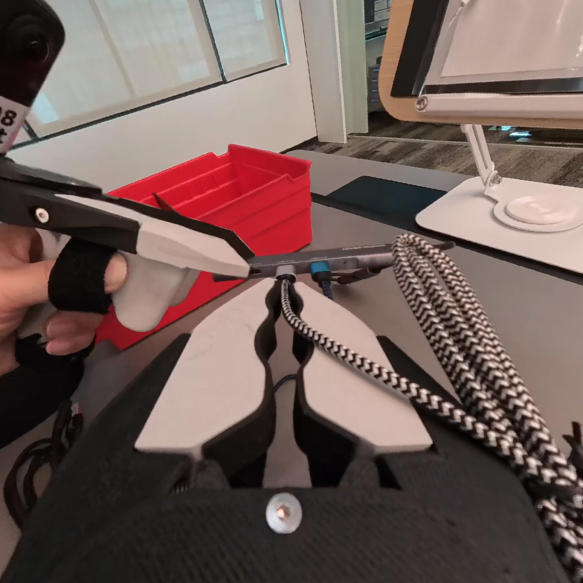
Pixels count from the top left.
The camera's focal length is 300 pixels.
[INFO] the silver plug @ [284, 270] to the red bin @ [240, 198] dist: 18.0 centimeters
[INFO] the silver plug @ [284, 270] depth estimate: 15.7 centimeters
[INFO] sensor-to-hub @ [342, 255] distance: 17.2 centimeters
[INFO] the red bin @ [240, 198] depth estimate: 31.0 centimeters
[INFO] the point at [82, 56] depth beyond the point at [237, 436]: 206.0 centimeters
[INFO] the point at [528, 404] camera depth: 6.8 centimeters
